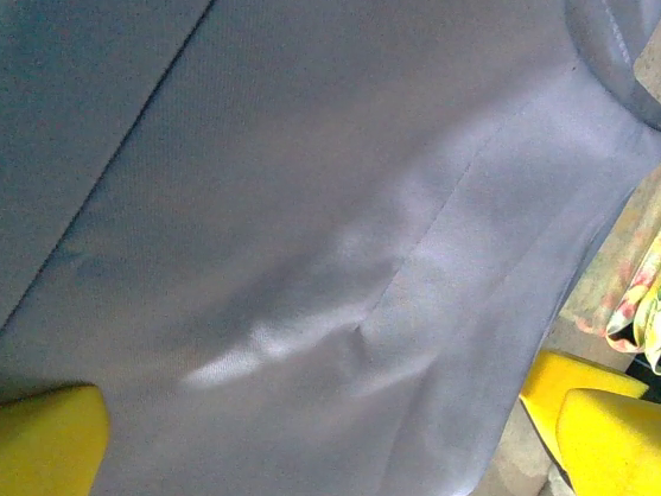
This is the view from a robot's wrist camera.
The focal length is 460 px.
[INFO] viewer distance to pixel (4,325): 7.8 cm
[INFO] pixel (318,246) camera range: 11.2 cm
[INFO] pixel (455,204) depth from viewpoint: 13.1 cm
[INFO] nearest to cam (pixel (40,113)|pixel (183,234)): pixel (40,113)
